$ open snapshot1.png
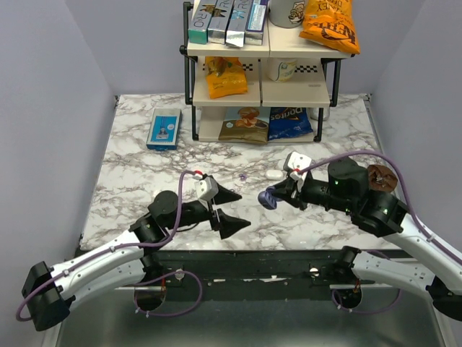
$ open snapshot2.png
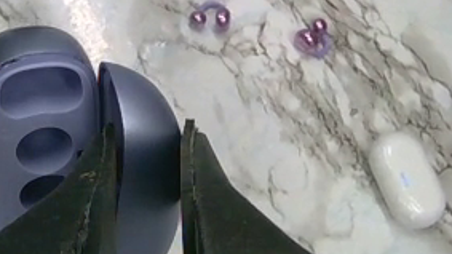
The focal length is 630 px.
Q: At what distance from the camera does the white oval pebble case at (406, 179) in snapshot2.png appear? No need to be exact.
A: about 42 centimetres
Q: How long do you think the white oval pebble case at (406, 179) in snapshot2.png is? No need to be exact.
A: about 7 centimetres
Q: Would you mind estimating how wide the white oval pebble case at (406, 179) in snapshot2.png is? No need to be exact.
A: about 4 centimetres
